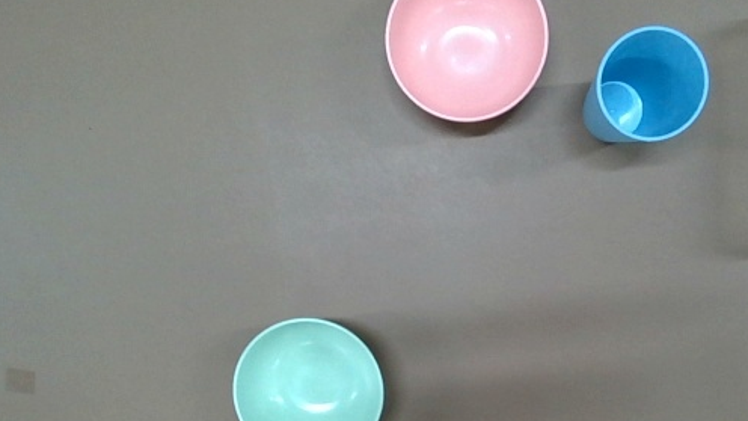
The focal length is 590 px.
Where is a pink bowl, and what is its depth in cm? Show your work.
Position in the image: (468, 20)
Opposite edges: (386, 37), (548, 37)
Apparent size = 548 - 386 = 162 px
True size ≈ 13.5 cm
Distance = focal length * true size / apparent size = 590 * 13.5 / 162 = 49.2 cm
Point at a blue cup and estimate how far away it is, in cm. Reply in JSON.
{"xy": [649, 89], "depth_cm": 51.0}
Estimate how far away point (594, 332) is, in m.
0.562
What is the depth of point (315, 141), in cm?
54.9
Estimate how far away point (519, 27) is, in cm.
50.0
